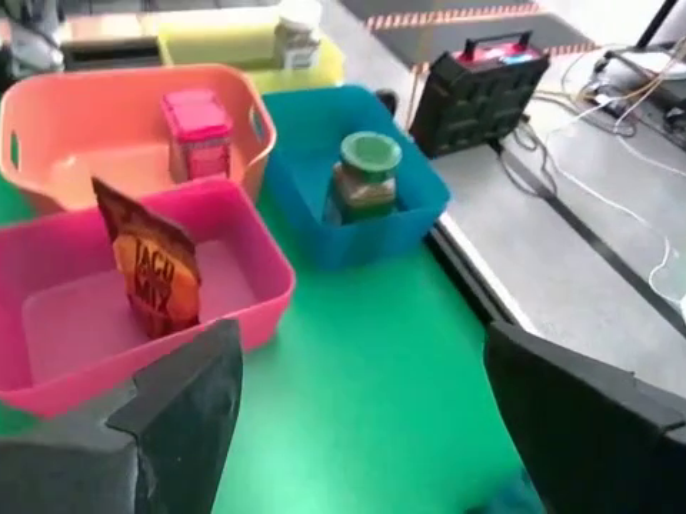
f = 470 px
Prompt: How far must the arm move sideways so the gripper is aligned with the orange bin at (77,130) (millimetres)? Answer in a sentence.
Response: The TCP must translate sideways to align with the orange bin at (77,130), by 246 mm left.

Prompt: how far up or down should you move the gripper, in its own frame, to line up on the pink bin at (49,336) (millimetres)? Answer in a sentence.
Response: The up/down offset of the pink bin at (49,336) from the tool axis, in gripper coordinates, is 112 mm down.

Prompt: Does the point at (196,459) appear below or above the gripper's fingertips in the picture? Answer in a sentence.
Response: The point at (196,459) appears below the gripper's fingertips in the picture.

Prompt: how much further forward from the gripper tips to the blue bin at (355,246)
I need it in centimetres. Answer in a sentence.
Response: Ignoring sideways offset, the blue bin at (355,246) is ahead of the fingertips along the tool axis by 26.8 cm.

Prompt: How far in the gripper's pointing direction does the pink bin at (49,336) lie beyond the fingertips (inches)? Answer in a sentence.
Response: Moving straight along its axis, the tool tip reaches the level of the pink bin at (49,336) after 7.7 in.

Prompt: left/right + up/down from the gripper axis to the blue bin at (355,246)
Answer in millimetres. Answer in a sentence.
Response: Aligning the claw with the blue bin at (355,246) in the gripper frame takes 15 mm right and 69 mm down.

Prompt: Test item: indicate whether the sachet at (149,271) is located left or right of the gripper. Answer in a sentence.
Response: With respect to the fingers, the sachet at (149,271) is located on the left.

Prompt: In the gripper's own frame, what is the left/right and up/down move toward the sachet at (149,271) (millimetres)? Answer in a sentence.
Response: The alignment correction needed for the sachet at (149,271) in the gripper's frame is 124 mm left and 57 mm down.

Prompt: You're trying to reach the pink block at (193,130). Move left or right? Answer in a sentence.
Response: The lateral correction needed for the pink block at (193,130) is to the left.

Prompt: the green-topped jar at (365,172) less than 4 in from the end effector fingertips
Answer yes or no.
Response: no

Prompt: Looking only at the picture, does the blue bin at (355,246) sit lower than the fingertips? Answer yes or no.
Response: No.

